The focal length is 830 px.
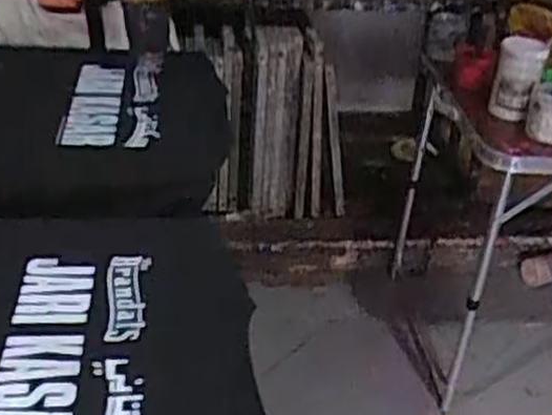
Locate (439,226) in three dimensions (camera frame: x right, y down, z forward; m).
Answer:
(0.503, 0.058, 2.537)

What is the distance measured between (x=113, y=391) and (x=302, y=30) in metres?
1.402

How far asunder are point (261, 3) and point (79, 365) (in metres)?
1.186

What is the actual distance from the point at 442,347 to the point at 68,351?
4.519ft

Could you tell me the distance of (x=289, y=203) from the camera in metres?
2.297

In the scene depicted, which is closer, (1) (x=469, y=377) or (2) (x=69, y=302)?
(2) (x=69, y=302)

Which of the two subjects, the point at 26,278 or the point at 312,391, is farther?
the point at 312,391

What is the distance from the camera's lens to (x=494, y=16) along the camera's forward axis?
6.383ft

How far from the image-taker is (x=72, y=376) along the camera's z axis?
0.653 meters

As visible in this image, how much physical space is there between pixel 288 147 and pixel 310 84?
185mm

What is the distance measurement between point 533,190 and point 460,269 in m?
0.678

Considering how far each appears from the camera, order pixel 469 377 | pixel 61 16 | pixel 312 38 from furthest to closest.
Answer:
pixel 469 377 → pixel 312 38 → pixel 61 16

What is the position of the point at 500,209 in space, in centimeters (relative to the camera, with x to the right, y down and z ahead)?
(44.0, 0.4, 161.6)

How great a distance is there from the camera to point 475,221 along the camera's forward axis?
2.585 metres

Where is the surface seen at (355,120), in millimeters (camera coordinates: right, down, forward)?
(271, -298, 2820)

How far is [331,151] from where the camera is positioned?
235.0 cm

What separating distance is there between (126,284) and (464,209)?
1903mm

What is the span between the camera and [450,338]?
193.6 centimetres

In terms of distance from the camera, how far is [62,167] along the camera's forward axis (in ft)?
3.324

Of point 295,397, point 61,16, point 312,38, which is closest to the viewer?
point 61,16

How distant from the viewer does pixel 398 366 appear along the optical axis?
73.81 inches

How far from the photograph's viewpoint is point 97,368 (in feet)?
2.160

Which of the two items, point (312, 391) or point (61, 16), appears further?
point (312, 391)
